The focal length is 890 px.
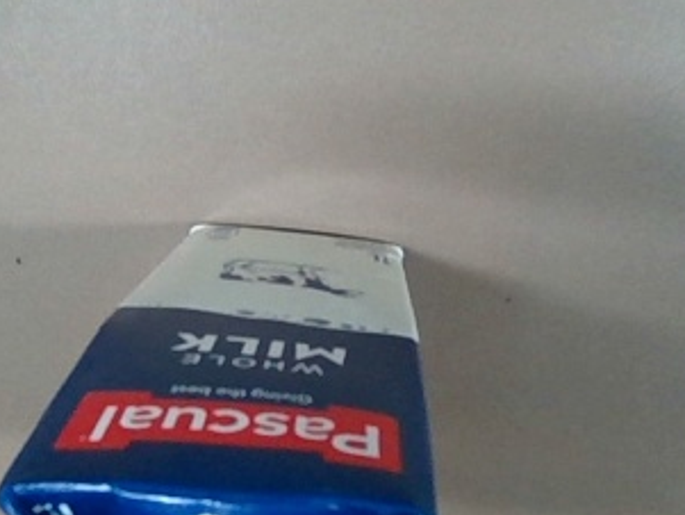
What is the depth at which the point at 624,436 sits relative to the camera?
0.333 m

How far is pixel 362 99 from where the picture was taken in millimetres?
306

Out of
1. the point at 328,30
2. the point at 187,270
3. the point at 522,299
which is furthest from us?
the point at 522,299

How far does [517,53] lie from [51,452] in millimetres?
223

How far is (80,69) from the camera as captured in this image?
30.4 centimetres

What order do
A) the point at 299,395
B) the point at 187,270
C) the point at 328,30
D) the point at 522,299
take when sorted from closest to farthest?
the point at 299,395
the point at 187,270
the point at 328,30
the point at 522,299

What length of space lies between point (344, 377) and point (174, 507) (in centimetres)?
5.2

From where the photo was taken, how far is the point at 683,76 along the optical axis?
0.304 meters

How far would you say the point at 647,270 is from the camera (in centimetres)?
31.9

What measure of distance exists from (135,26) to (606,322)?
0.196 meters

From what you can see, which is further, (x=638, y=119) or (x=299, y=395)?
(x=638, y=119)

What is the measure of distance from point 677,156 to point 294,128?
131 millimetres

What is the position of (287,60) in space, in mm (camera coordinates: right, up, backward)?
(-19, 67, -303)

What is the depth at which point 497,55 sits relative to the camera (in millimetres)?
303

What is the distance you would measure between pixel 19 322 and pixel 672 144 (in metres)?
0.242

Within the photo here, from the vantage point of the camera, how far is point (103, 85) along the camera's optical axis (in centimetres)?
30.5

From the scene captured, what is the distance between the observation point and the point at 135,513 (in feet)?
0.413

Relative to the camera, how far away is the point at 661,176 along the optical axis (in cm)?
31.2

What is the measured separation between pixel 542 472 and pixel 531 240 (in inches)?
3.55

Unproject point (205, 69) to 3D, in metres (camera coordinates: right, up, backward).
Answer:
(-0.047, 0.064, -0.304)

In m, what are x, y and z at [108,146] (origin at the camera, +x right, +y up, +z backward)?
(-0.083, 0.039, -0.309)

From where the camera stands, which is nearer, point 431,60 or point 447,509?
point 431,60
